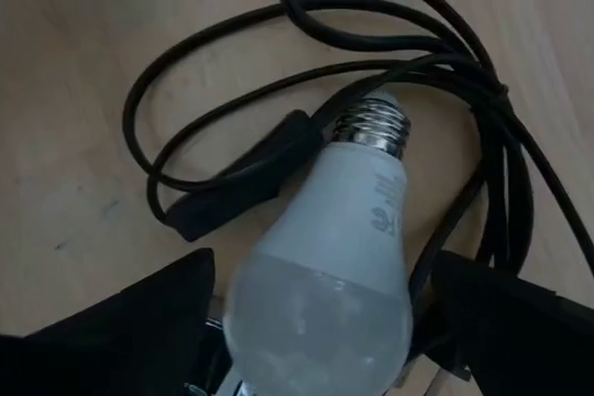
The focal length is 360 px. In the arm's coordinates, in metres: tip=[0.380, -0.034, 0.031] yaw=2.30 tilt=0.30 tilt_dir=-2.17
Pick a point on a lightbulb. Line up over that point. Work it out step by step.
Lightbulb: at (330, 276)
Going straight down, the gripper lands at: (321, 259)
Offset right in the picture: about 0.001 m
Offset up in the picture: about 0.000 m
Picture right, in the arm's axes = (cos(yaw), sin(yaw)) = (cos(2.30), sin(2.30)) = (-0.666, 0.746)
Picture up, in the arm's axes = (-sin(yaw), cos(yaw)) = (-0.746, -0.666)
Move = offset right * picture right + offset up * picture up = 0.001 * (-0.666, 0.746) + 0.000 * (-0.746, -0.666) = (-0.001, 0.001) m
New position = tip + move = (0.380, -0.034) + (-0.001, 0.001) = (0.379, -0.033) m
Distance to move = sqrt((-0.001)^2 + 0.001^2) = 0.001 m
Already lined up (within 0.02 m)? 0.001 < 0.02, so yes
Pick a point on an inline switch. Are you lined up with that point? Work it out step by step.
Inline switch: at (243, 182)
Going straight down, the gripper lands at: (321, 259)
Offset right in the picture: about -0.028 m
Offset up in the picture: about 0.022 m
Picture right, in the arm's axes = (cos(yaw), sin(yaw)) = (cos(2.30), sin(2.30)) = (-0.666, 0.746)
Picture up, in the arm's axes = (-sin(yaw), cos(yaw)) = (-0.746, -0.666)
Move = offset right * picture right + offset up * picture up = -0.028 * (-0.666, 0.746) + 0.022 * (-0.746, -0.666) = (0.002, -0.036) m
New position = tip + move = (0.380, -0.034) + (0.002, -0.036) = (0.382, -0.070) m
Distance to move = sqrt(0.002^2 + (-0.036)^2) = 0.036 m
Lined up (within 0.02 m)? 0.036 >= 0.02, so no
